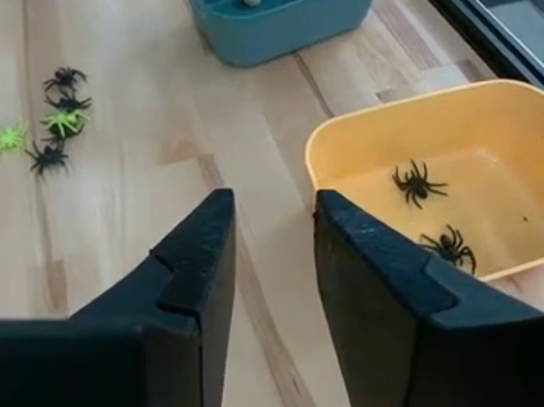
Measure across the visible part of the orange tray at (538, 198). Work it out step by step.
Actual size ≈ 11.1 cm
Edges: (447, 90), (494, 278)
Apparent size = √((494 - 447)² + (278 - 90)²) = 194 px
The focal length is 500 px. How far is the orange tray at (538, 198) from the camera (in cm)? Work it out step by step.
Distance = focal length × actual size / apparent size = 500 × 11.1 / 194 = 28.6 cm
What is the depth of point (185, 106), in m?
0.376
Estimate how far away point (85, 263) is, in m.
0.302
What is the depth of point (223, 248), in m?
0.078
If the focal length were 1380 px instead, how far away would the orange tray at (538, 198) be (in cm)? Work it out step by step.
Distance = focal length × actual size / apparent size = 1380 × 11.1 / 194 = 79.0 cm
